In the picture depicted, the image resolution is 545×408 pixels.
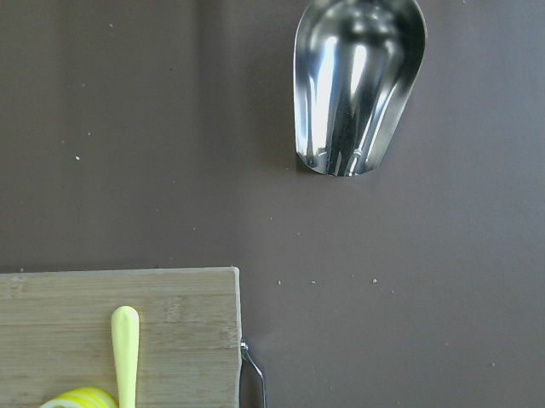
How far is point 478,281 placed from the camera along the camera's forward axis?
0.332 meters

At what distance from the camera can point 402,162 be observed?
33.4 cm

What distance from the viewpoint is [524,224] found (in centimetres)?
33.0

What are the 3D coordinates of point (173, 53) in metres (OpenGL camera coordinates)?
(-0.087, 0.129, -0.341)

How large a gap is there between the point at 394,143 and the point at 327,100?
0.070 m

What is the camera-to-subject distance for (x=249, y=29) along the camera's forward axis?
33.8 centimetres

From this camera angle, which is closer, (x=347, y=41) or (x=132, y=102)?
(x=347, y=41)

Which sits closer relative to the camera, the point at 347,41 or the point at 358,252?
the point at 347,41

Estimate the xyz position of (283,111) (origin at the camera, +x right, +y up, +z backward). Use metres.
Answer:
(0.008, 0.078, -0.338)

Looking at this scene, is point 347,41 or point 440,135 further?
point 440,135

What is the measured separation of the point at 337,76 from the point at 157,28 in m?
0.163

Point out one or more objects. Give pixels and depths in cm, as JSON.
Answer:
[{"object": "metal scoop", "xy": [358, 81], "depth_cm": 31.3}]

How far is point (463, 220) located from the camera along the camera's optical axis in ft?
1.089

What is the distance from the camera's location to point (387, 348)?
33.6 cm

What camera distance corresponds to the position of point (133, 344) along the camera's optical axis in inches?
12.59

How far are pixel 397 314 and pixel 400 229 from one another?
7.2cm

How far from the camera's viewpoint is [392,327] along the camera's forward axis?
33.5 centimetres

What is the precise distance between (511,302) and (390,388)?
0.413 feet
